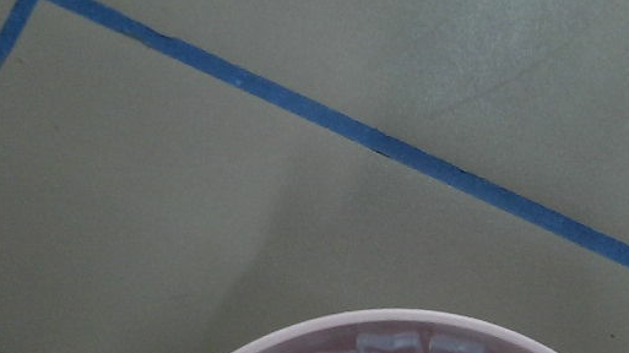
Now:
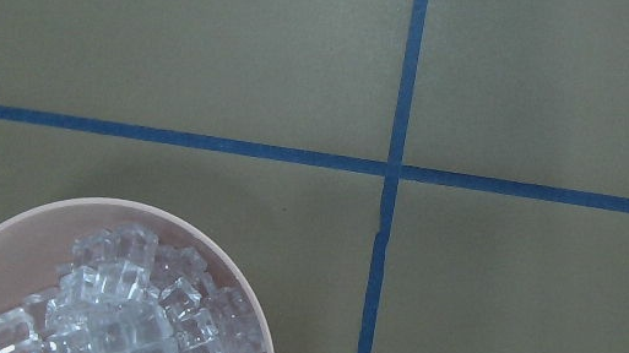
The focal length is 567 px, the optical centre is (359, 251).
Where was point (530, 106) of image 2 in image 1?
out of view
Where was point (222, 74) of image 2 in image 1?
[576, 119]
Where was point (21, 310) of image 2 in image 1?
out of view
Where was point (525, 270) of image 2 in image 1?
out of view
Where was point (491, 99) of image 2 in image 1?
out of view
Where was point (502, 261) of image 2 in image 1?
out of view
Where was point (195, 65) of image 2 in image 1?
[541, 95]
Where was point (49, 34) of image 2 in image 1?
out of view
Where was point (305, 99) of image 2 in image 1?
out of view
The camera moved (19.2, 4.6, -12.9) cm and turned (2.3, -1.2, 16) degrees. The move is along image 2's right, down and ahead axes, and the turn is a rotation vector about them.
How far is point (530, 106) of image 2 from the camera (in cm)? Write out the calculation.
Same point in image 1: out of view, so can't triangulate
Depth by eye ≈ 40.4 cm
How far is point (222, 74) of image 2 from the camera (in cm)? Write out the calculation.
Same point in image 1: (576, 119)
Lens distortion: small
With the camera's turn undone = (576, 119) rotated by (-2.3, 1.2, -16) degrees = (546, 86)
Disparity in x = 546 - 222 = 324 px
Pixels from centre = 546 - 359 = 187 px
Depth = (focal length * move right - pixels from centre * move ahead) / disparity = (567 * 19.2 - 187 * (-12.9)) / 324 = (10886.4 - (-2412.3)) / 324 = 13298.7 / 324 = 41.0 cm
